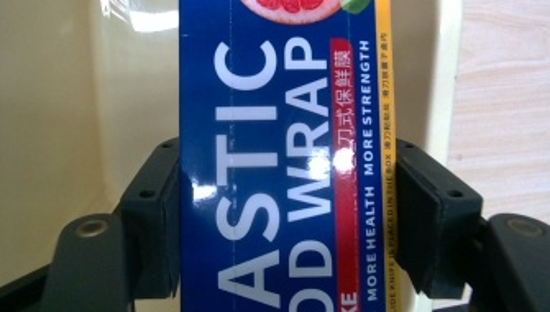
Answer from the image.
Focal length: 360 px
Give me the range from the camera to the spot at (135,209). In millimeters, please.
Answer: Roughly 69 mm from the viewpoint.
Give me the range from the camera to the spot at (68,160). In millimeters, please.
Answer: Roughly 185 mm from the viewpoint.
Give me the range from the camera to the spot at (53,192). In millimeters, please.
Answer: Roughly 166 mm from the viewpoint.
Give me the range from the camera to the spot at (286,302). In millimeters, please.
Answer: Roughly 85 mm from the viewpoint.
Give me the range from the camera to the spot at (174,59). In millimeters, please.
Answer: Roughly 238 mm from the viewpoint.
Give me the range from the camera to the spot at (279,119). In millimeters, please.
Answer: Roughly 83 mm from the viewpoint.
